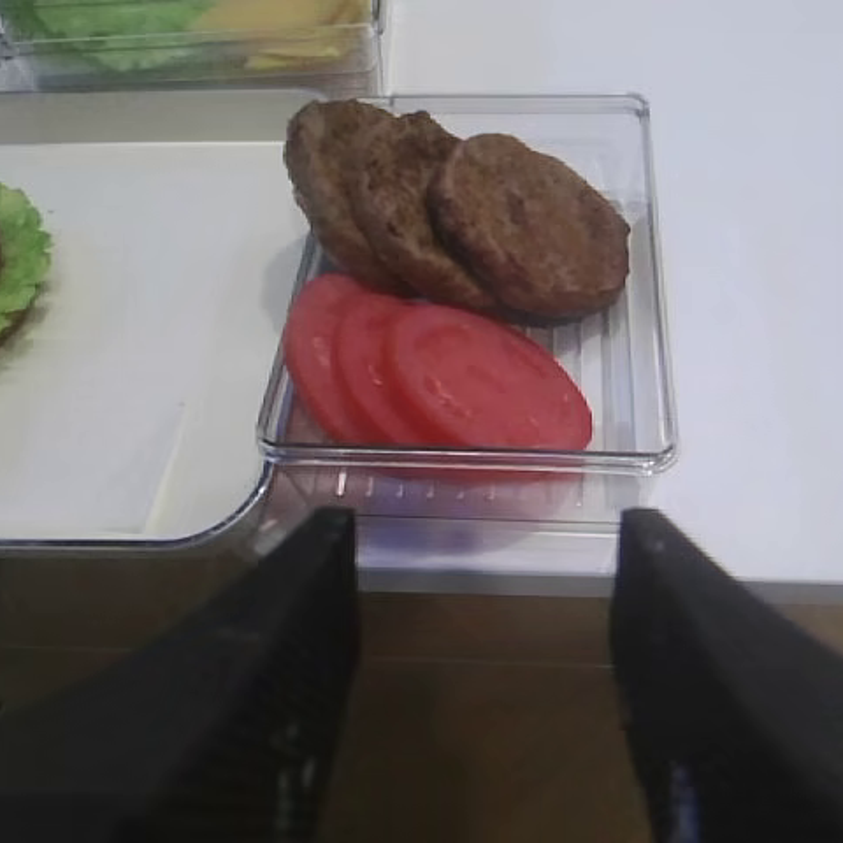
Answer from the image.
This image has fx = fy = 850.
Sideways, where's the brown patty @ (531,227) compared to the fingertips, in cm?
1.9 centimeters right
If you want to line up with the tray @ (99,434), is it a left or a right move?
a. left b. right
a. left
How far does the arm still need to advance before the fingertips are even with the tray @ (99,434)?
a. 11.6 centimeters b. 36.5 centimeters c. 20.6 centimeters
c. 20.6 centimeters
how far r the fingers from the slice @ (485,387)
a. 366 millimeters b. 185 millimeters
b. 185 millimeters
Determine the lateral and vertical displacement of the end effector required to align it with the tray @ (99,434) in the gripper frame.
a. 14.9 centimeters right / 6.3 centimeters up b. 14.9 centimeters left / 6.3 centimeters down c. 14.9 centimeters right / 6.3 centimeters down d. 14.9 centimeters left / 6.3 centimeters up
b. 14.9 centimeters left / 6.3 centimeters down
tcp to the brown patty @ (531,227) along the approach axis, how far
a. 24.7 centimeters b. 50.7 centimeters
a. 24.7 centimeters
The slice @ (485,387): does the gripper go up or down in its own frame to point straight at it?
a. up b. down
b. down
